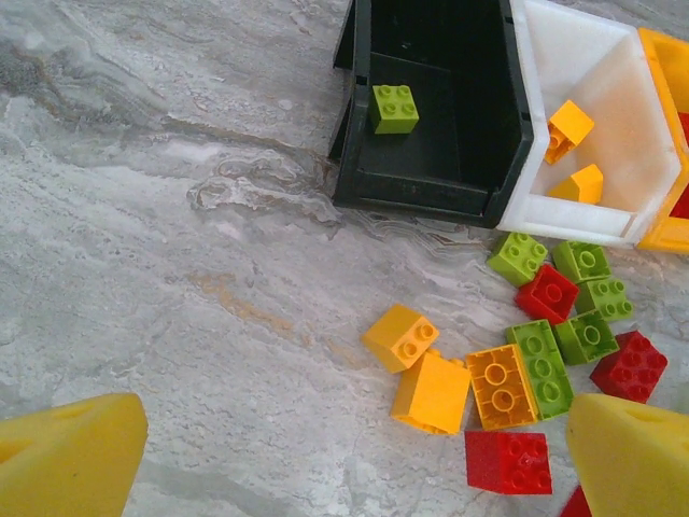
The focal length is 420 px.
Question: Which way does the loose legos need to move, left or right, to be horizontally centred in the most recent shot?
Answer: left

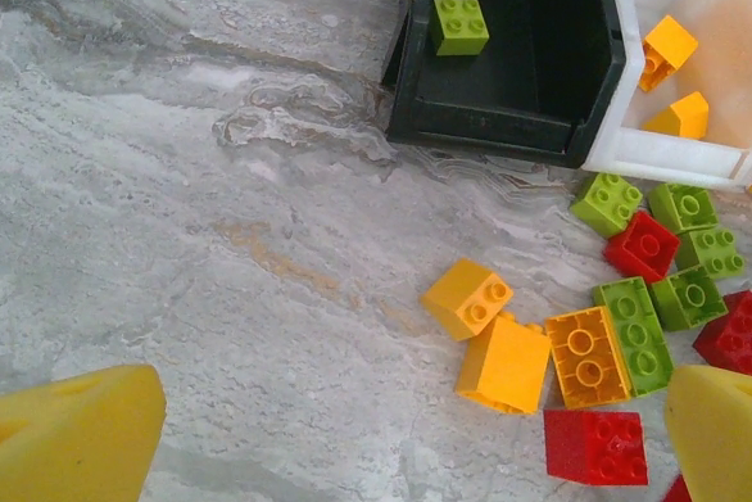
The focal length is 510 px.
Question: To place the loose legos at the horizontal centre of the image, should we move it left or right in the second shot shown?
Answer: left

